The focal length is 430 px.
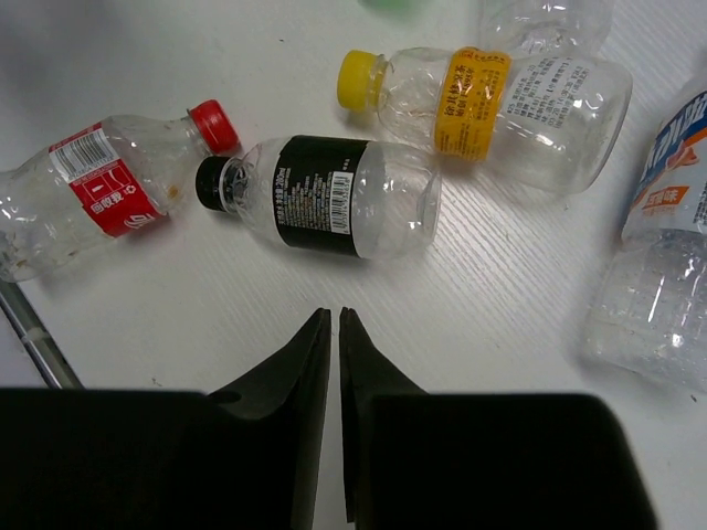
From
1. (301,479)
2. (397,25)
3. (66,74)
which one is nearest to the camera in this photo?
(301,479)

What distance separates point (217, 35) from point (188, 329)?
196mm

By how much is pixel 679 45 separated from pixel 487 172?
13.2 cm

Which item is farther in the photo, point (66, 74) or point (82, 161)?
point (66, 74)

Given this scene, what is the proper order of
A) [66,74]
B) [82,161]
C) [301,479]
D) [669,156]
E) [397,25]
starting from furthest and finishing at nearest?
1. [66,74]
2. [397,25]
3. [82,161]
4. [669,156]
5. [301,479]

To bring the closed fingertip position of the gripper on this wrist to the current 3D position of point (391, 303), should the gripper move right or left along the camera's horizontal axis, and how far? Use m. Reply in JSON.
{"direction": "right", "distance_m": 0.029}

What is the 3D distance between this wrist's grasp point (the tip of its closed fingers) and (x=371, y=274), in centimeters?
11.9

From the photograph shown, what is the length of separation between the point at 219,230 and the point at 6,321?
0.162 meters

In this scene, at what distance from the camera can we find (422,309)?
26.1cm

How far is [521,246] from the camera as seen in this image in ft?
0.840

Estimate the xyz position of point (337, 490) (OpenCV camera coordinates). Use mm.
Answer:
(-2, 32, 63)

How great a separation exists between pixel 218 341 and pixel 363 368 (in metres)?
0.204

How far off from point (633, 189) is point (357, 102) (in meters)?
0.168

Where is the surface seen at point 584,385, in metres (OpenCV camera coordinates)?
(0.133, 0.066, 0.248)

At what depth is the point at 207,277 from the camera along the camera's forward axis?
0.913 ft

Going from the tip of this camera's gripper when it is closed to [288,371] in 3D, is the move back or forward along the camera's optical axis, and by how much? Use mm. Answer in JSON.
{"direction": "back", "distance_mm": 59}

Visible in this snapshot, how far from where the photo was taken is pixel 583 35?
22.2cm

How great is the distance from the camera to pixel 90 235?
248mm

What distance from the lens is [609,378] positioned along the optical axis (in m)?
0.246

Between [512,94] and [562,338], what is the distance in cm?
14.0

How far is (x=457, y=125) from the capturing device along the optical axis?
0.217 meters

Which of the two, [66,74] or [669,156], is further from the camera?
[66,74]

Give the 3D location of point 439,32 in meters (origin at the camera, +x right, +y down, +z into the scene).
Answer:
(0.053, -0.150, 0.268)

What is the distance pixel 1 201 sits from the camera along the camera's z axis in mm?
235

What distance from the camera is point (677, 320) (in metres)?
0.190

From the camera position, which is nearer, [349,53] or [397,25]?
[349,53]

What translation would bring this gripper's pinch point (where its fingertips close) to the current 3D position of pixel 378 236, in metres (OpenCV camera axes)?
(0.018, -0.033, 0.060)
